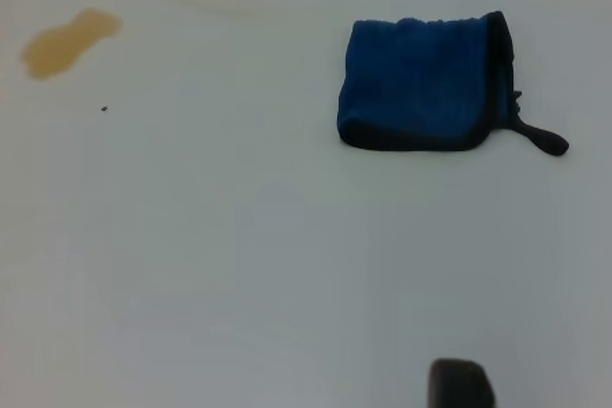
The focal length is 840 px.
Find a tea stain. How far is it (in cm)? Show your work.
Pixel: (70, 43)
Edge pixels: (25, 65), (119, 17)
Apparent span = √((119 − 25)² + (65 − 17)²) = 106 px
Physical span ≈ 7.8 cm
Distance from the camera = focal length × physical span / apparent span = 840 × 7.8 / 106 = 61.8 cm
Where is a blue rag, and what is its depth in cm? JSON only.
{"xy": [423, 83], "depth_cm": 58.6}
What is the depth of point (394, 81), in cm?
58.8
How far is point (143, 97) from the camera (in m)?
0.601
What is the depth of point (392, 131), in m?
0.564
